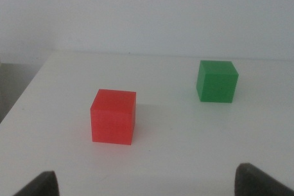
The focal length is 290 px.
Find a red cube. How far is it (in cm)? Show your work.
Pixel: (113, 116)
Edge pixels: (110, 143), (114, 90)
Apparent size = √((114 − 110)² + (143 − 90)²) = 53 px
Real size ≈ 7.1 cm
Distance from the camera = focal length × real size / apparent size = 290 × 7.1 / 53 = 38.8 cm
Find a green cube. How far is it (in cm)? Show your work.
Pixel: (216, 80)
Edge pixels: (216, 102), (218, 61)
Apparent size = √((218 − 216)² + (102 − 61)²) = 41 px
Real size ≈ 6.8 cm
Distance from the camera = focal length × real size / apparent size = 290 × 6.8 / 41 = 48.1 cm
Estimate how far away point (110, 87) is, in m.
0.51
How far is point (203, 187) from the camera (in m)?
0.32
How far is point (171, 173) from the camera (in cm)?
33.8
